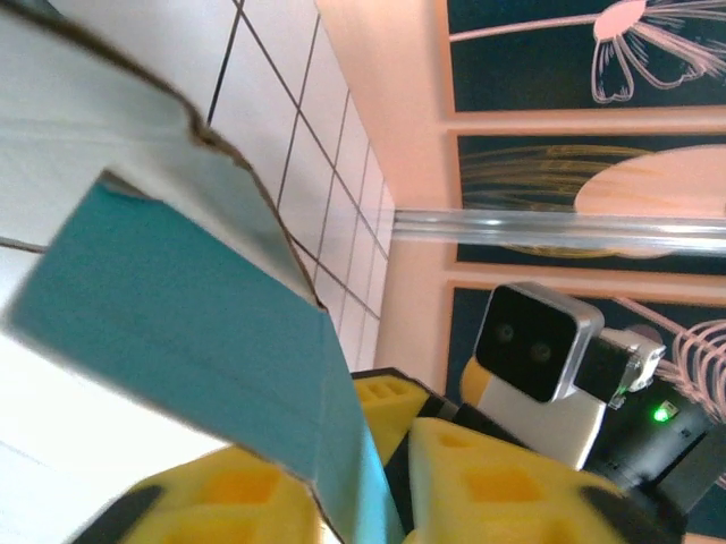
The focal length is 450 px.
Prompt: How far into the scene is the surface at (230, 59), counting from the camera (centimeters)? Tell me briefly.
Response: Seen from the camera, the surface at (230, 59) lies at a depth of 27.1 centimeters.

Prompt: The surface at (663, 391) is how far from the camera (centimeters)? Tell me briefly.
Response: From the viewpoint of this photo, the surface at (663, 391) is 22.2 centimeters away.

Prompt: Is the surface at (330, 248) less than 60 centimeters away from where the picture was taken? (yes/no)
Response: yes

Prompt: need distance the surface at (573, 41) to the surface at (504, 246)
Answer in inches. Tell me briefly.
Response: The 3D distance between the surface at (573, 41) and the surface at (504, 246) comes to 15.7 inches.

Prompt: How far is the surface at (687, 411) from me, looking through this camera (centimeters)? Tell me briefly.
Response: In this image, the depth of the surface at (687, 411) is roughly 22.1 centimeters.

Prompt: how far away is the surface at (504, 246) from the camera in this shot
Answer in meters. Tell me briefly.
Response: Relative to the camera, the surface at (504, 246) sits at a depth of 0.746 meters.

